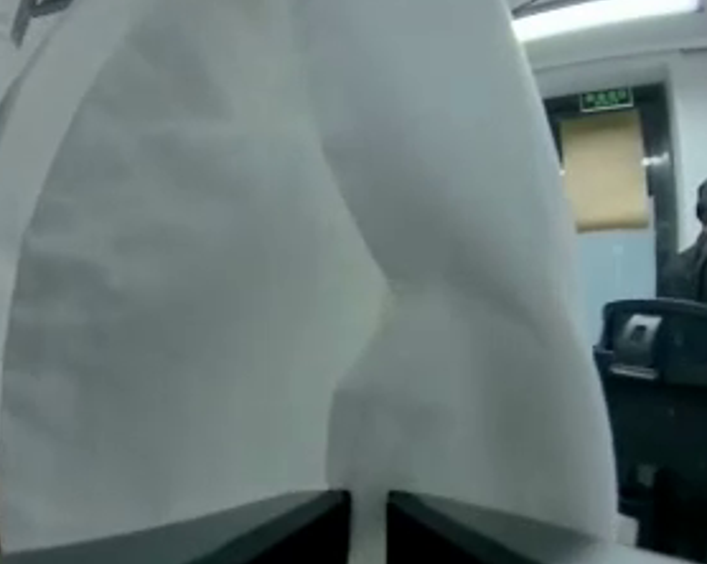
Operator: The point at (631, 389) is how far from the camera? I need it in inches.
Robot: Approximately 26.2 in.
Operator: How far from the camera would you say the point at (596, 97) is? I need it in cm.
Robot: Approximately 213.4 cm.
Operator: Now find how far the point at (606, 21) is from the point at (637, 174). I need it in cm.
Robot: Approximately 122.7 cm.
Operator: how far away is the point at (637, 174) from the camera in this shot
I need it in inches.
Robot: Approximately 87.1 in.
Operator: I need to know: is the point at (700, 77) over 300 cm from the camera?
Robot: No.
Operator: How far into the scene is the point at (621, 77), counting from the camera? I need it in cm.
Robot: Approximately 209.6 cm.
